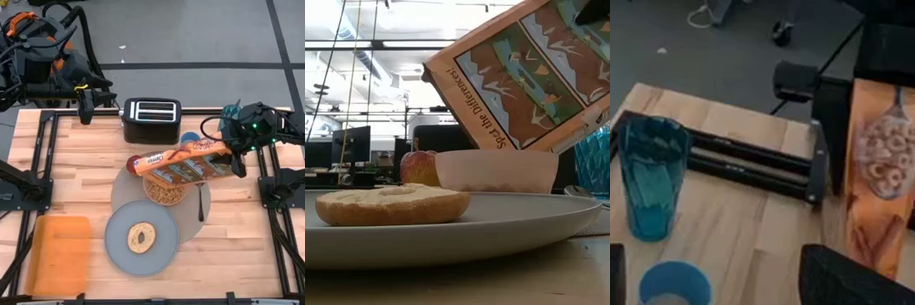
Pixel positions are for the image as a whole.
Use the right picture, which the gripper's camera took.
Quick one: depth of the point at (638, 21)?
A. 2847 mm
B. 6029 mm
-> A
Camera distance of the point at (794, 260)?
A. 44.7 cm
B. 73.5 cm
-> B
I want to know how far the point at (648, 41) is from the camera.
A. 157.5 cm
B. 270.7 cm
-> B
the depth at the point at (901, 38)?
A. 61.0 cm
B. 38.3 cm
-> B
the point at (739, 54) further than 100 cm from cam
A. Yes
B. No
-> A
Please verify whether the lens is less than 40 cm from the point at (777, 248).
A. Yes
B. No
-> B
